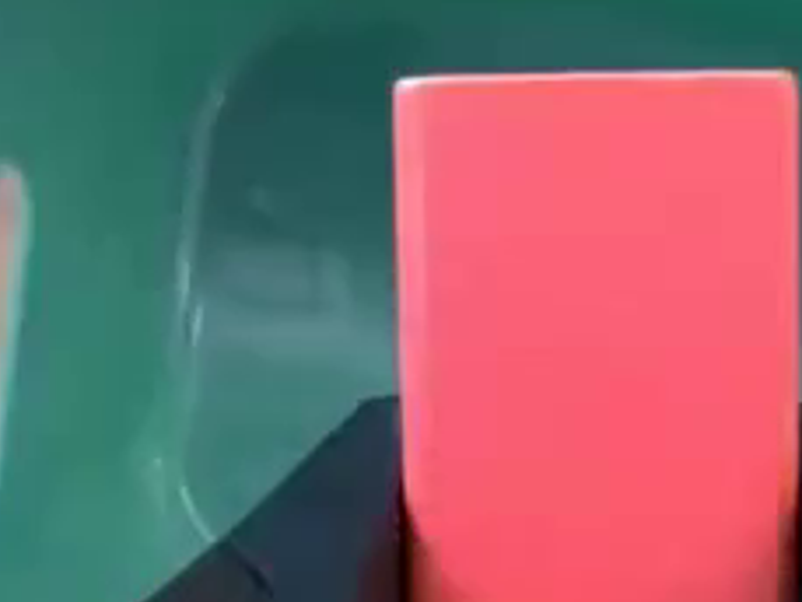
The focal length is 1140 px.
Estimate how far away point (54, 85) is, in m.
0.143
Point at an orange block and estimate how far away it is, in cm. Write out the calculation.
Position in the image: (593, 183)
Edges: (408, 472), (796, 472)
Span in pixels = 796 − 408 = 388 px
Physical span ≈ 2.9 cm
Distance from the camera = focal length × physical span / span in pixels = 1140 × 2.9 / 388 = 8.5 cm
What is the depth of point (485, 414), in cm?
8.1
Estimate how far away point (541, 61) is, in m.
0.201
